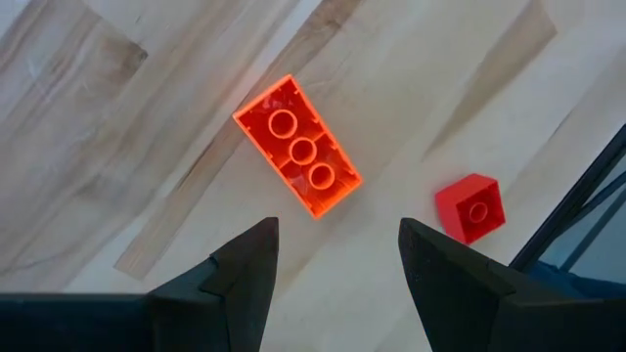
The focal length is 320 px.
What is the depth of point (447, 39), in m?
0.18
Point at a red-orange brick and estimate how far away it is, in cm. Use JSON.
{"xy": [298, 146], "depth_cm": 15.3}
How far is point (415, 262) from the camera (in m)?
0.09
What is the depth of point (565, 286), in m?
0.26
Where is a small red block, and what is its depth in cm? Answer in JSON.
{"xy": [471, 207], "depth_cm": 18.8}
